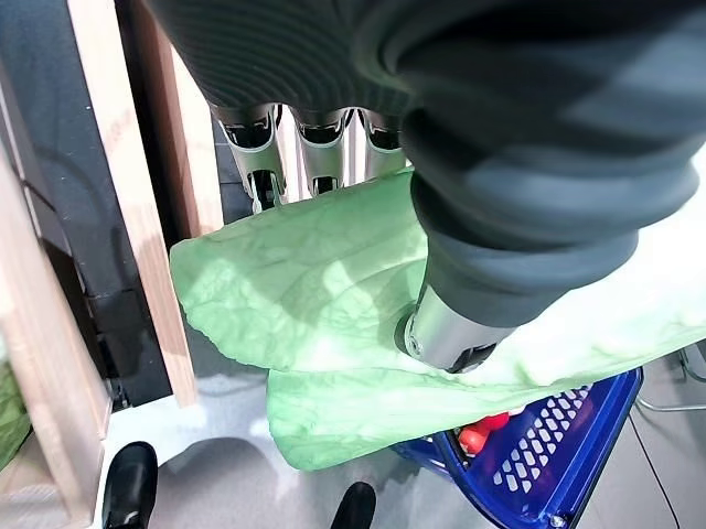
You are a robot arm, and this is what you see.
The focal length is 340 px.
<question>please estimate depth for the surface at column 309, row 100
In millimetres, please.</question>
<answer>87 mm</answer>
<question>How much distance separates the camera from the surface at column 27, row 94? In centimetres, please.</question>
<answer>17.5 cm</answer>
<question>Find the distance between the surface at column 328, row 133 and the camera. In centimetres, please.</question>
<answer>13.2 cm</answer>
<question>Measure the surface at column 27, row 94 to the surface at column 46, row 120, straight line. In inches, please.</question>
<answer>0.6 in</answer>
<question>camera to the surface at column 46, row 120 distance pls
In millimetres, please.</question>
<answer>185 mm</answer>
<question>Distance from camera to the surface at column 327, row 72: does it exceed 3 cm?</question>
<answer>yes</answer>
